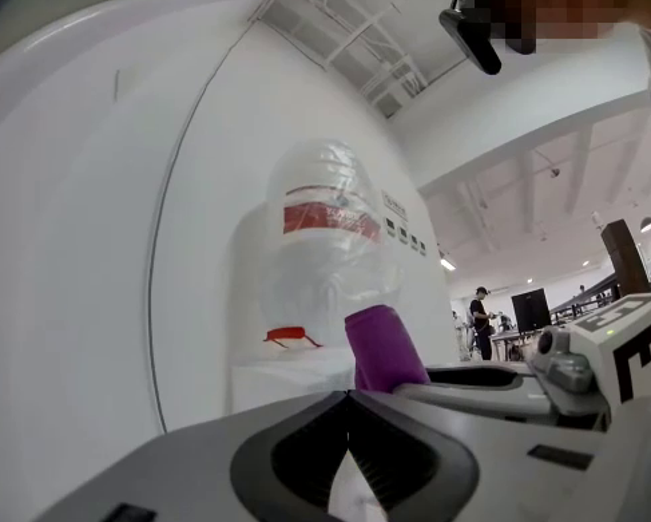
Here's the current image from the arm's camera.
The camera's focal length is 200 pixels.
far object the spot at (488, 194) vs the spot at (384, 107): spot at (488, 194)
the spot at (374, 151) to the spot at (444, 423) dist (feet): 5.1
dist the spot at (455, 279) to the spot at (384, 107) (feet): 19.3
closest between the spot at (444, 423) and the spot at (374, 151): spot at (444, 423)
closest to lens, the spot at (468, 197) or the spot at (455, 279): spot at (468, 197)
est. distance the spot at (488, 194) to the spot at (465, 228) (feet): 4.0
